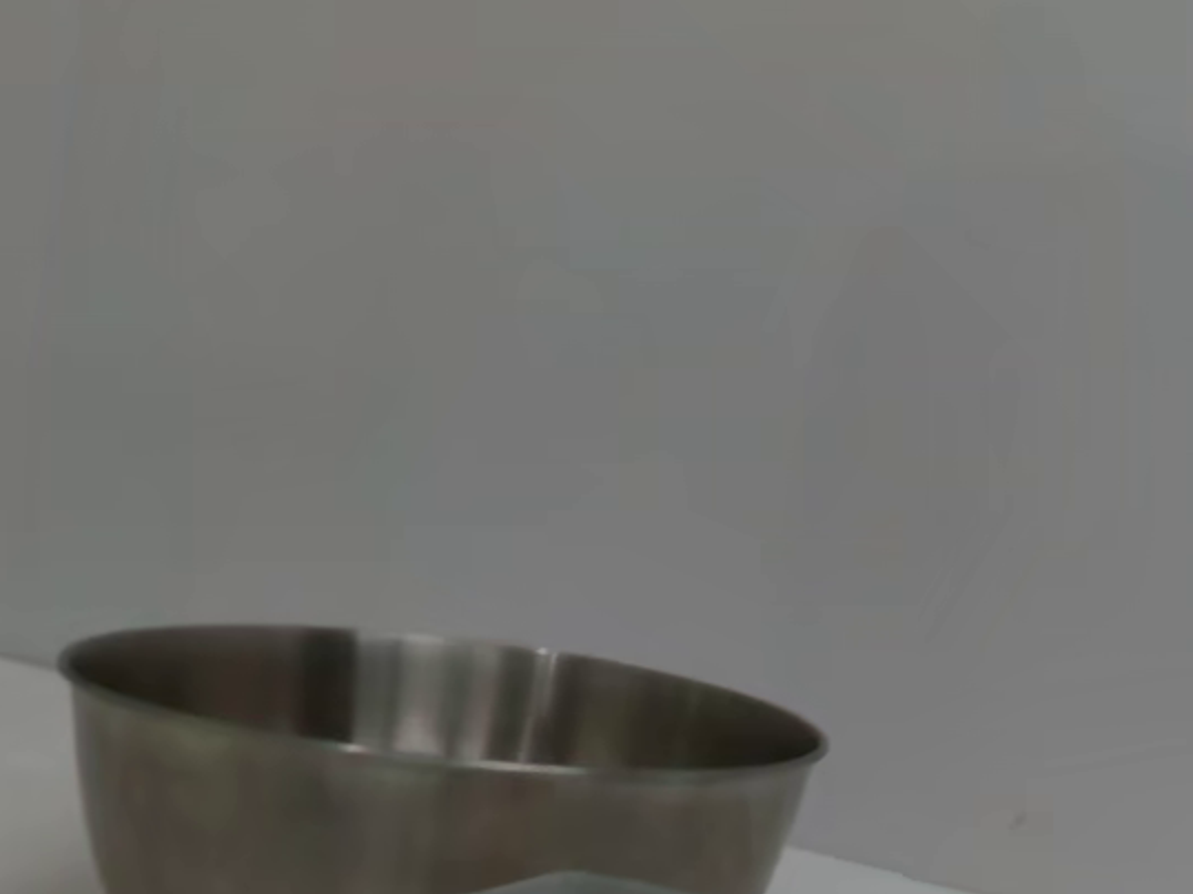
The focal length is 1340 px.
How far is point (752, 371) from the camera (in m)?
0.626
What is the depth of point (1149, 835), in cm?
56.8
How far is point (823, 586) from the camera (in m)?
0.617
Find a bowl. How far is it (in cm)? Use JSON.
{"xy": [296, 784], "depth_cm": 31.5}
